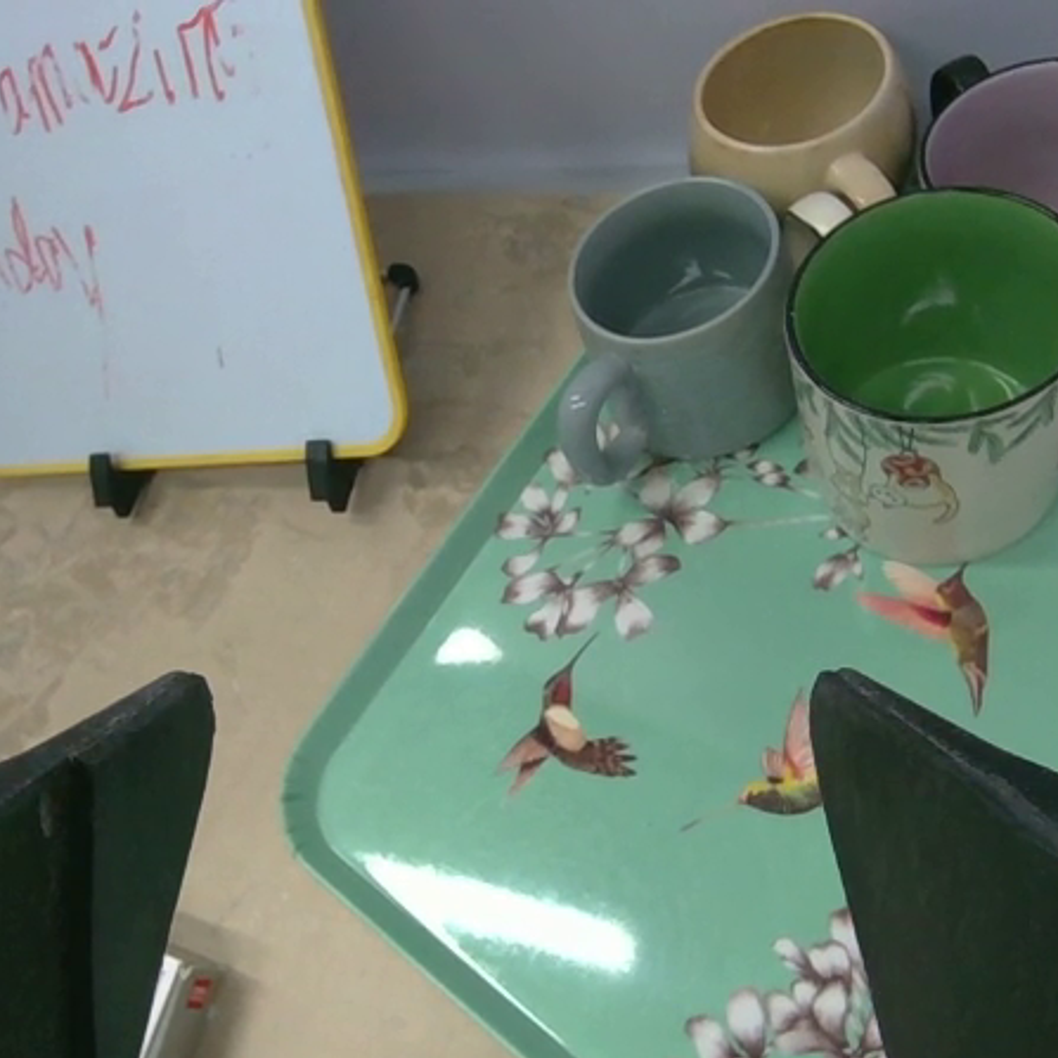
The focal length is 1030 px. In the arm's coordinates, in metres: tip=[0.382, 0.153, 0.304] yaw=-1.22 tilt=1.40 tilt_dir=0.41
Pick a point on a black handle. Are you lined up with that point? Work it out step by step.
Black handle: pixel (964, 69)
Where the gripper would land if it went straight down: (787, 961)
Offset right in the picture: about 0.129 m
Offset up in the picture: about 0.339 m
Picture right, in the arm's axes = (cos(yaw), sin(yaw)) = (cos(-1.22), sin(-1.22)) = (0.344, -0.939)
Picture up, in the arm's axes = (-sin(yaw), cos(yaw)) = (0.939, 0.344)
Move = offset right * picture right + offset up * picture up = 0.129 * (0.344, -0.939) + 0.339 * (0.939, 0.344) = (0.363, -0.005) m
Target = tip + move = (0.382, 0.153) + (0.363, -0.005) = (0.745, 0.148) m
Length of the move = sqrt(0.363^2 + (-0.005)^2) = 0.363 m
Lined up (within 0.02 m)? 0.363 >= 0.02, so no
